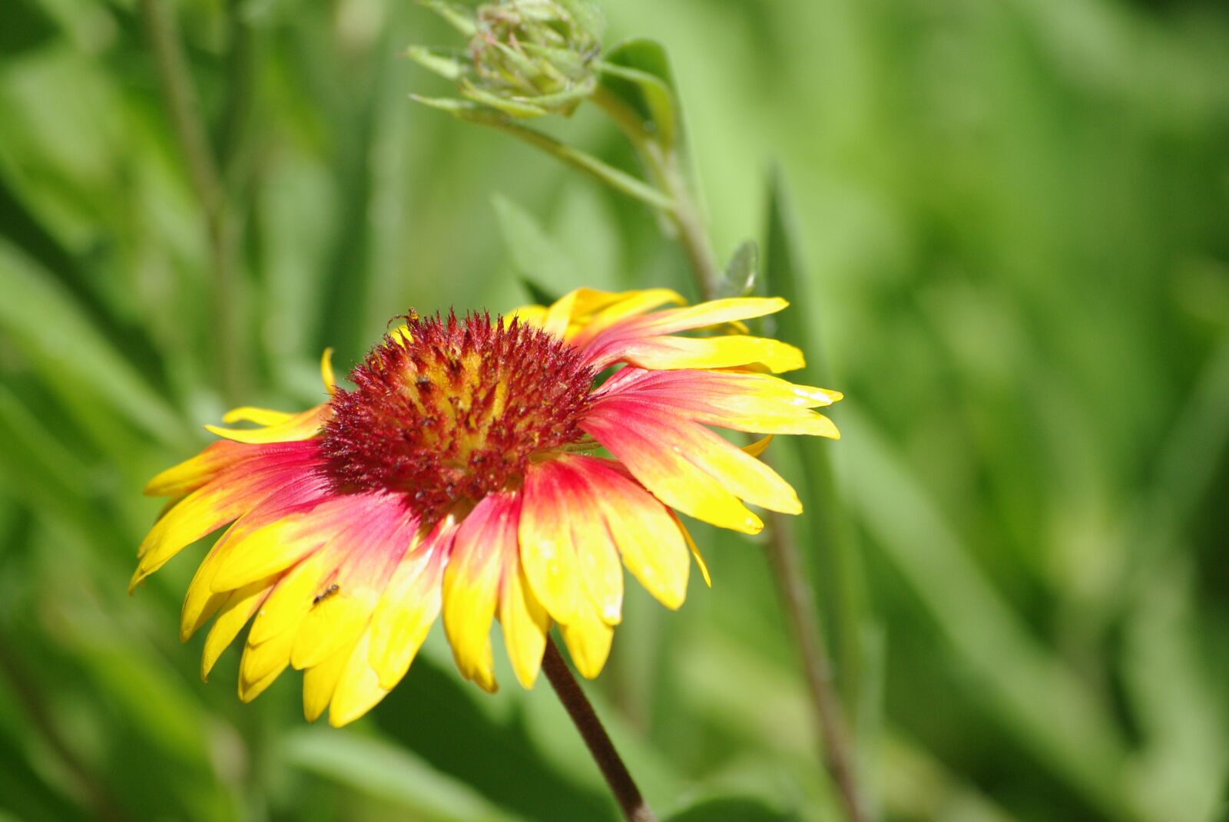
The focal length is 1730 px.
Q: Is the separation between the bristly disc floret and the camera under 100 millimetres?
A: No
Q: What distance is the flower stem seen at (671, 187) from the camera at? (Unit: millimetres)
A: 172 millimetres
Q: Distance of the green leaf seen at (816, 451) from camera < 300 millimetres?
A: Yes
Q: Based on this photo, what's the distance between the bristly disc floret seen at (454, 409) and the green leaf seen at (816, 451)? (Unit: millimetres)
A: 40 millimetres
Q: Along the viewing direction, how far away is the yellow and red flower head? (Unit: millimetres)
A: 149 millimetres
